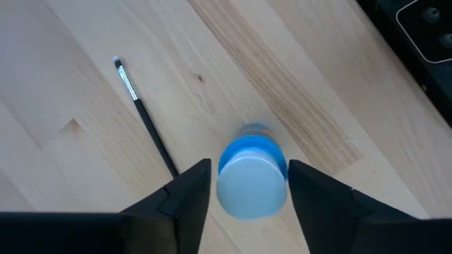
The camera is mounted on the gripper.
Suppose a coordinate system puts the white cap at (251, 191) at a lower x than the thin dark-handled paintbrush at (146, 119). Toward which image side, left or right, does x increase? Left
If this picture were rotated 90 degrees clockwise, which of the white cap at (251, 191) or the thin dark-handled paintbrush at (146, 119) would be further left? The white cap
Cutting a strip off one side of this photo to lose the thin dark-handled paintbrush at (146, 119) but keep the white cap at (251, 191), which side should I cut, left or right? Left
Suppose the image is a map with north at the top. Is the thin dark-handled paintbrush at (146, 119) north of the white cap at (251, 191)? Yes
